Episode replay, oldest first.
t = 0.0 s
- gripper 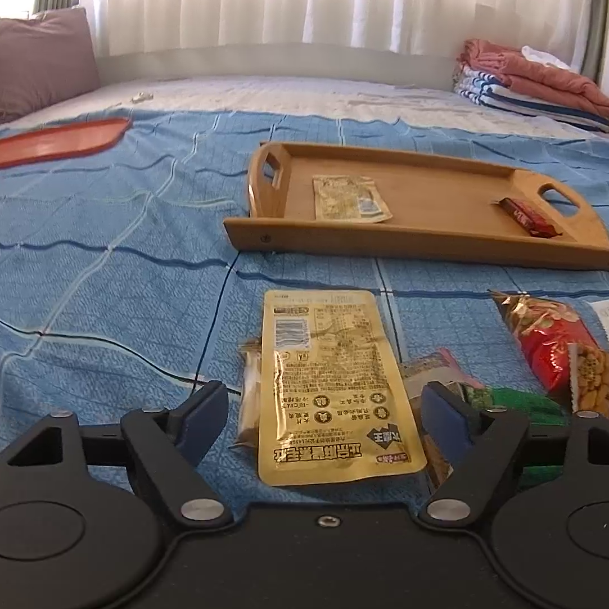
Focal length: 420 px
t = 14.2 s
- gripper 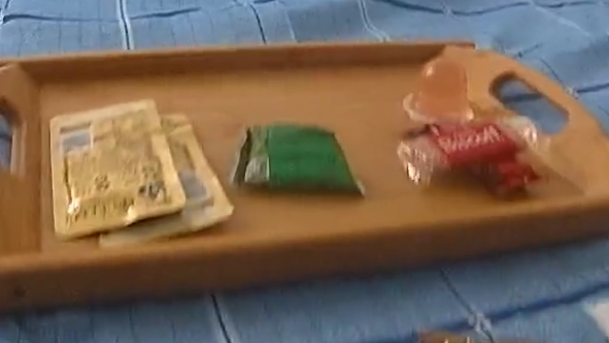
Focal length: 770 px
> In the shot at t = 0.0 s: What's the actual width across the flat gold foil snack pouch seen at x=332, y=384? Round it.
6cm
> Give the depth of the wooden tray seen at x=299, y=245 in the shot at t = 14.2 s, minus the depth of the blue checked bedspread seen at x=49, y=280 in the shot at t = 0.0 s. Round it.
8cm
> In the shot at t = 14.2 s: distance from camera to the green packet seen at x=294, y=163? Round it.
40cm
